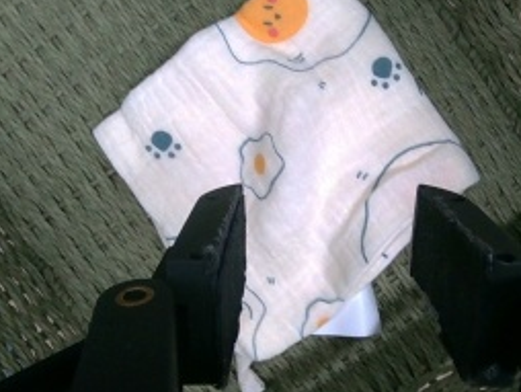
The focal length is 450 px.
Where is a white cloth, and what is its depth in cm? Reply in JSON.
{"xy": [284, 107], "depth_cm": 21.3}
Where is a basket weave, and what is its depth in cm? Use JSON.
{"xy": [11, 35], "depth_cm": 23.1}
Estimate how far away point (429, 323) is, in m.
0.24
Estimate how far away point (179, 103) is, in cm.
21.4
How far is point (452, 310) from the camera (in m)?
0.08
